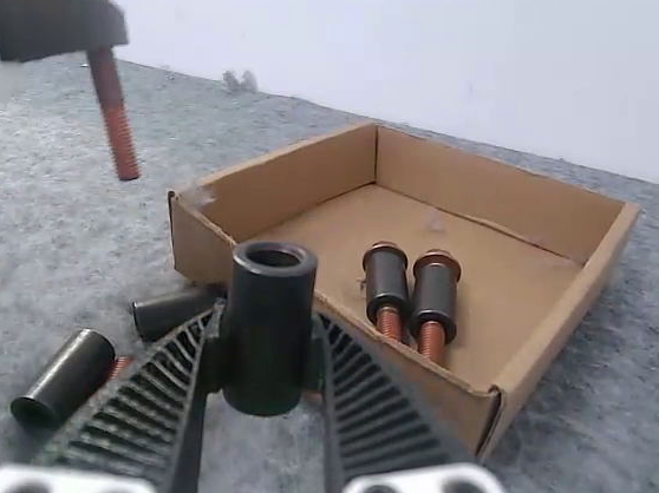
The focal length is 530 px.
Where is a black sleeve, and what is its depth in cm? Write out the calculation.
Pixel: (267, 320)
Opposite edges: (258, 416), (273, 242)
Apparent span = √((273 - 258)² + (416 - 242)²) = 175 px
True span ≈ 3.6 cm
Depth = focal length · true span / apparent span = 530 · 3.6 / 175 = 10.9 cm
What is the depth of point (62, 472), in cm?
7.1
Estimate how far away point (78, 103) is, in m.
0.429
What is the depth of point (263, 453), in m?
0.164
